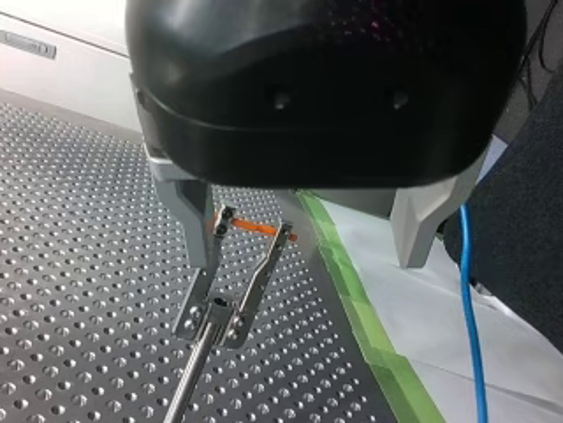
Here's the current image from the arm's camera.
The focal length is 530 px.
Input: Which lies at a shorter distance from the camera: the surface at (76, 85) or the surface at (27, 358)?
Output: The surface at (27, 358) is the nearer one.
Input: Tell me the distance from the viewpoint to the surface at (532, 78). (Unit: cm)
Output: That's 123.0 cm.
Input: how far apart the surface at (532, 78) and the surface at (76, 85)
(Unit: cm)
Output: ~100.6 cm
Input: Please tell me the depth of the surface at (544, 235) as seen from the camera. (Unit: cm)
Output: 80.1 cm from the camera.
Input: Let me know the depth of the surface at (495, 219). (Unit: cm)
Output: It's roughly 87.9 cm from the lens.
